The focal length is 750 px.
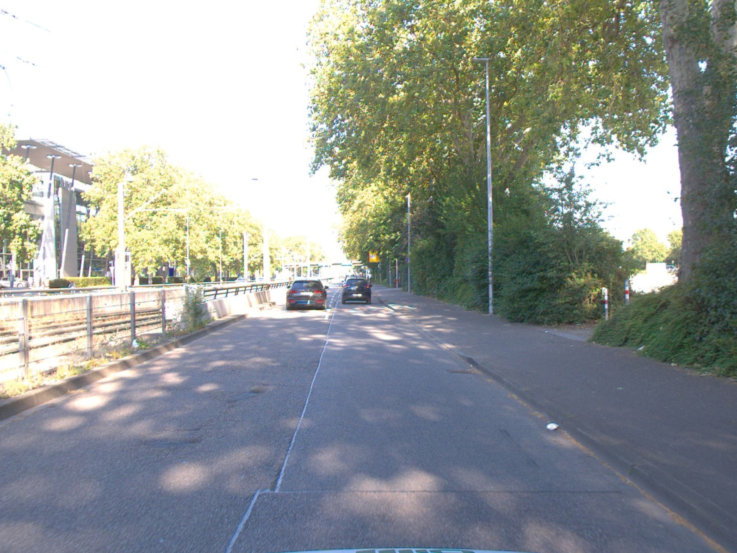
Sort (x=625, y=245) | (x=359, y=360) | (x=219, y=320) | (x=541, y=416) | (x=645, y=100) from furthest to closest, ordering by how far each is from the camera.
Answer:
(x=219, y=320), (x=625, y=245), (x=645, y=100), (x=359, y=360), (x=541, y=416)

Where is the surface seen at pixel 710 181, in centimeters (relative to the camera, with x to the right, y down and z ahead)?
(514, -137, 1116)

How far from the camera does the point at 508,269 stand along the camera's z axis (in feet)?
70.7

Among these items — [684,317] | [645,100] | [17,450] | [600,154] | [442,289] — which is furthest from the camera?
[442,289]

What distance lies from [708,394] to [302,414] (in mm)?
4740

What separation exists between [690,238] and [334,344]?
8296 mm

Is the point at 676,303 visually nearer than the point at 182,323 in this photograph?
Yes

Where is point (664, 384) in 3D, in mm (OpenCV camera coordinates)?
(3831, 1332, 9642)

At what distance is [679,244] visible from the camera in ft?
40.7

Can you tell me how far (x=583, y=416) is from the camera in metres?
7.94

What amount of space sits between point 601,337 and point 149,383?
9085 mm

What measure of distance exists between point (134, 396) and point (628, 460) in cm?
622

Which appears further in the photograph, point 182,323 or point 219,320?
point 219,320

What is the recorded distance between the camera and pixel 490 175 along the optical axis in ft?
106

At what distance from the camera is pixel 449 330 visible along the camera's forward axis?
21448 millimetres

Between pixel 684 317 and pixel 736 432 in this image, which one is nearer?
pixel 736 432

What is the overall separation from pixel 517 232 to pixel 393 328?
4.82 m

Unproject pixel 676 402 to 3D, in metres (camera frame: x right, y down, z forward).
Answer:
(3.47, 1.35, 8.39)

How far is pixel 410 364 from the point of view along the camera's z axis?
13761mm

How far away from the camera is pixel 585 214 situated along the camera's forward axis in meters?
19.1

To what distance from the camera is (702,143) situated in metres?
10.8

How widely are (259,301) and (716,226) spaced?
93.3ft

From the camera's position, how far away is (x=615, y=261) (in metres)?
20.4
